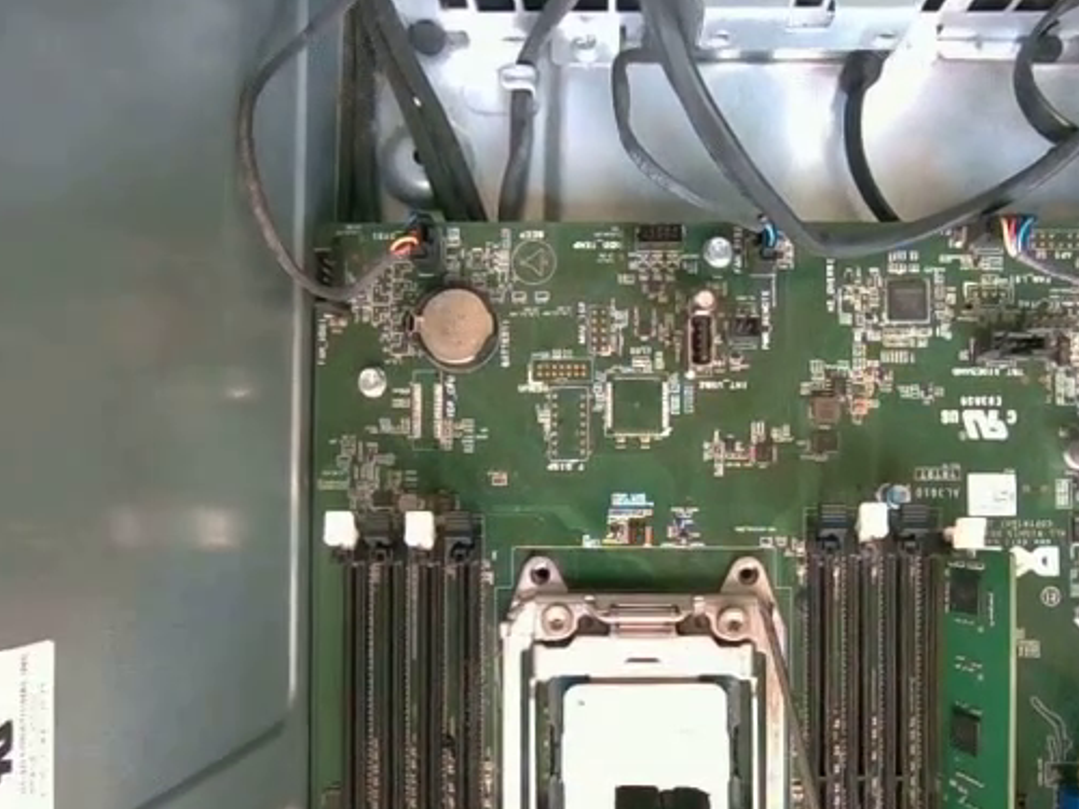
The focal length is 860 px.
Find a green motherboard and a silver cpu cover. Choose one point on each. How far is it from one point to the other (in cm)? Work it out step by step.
Green motherboard: pixel (933, 430), depth ≈ 23.1 cm
Silver cpu cover: pixel (631, 689), depth ≈ 22.2 cm
Difference in the image plane ≈ 10.6 cm
Depth difference = 23.1 − 22.2 = 0.9 cm
Distance = √(difference in the image plane² + depth difference²) = √(10.6² + 0.9²) = 10.6 cm
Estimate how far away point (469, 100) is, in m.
0.253
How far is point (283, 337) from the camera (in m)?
0.220
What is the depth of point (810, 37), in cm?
16.0
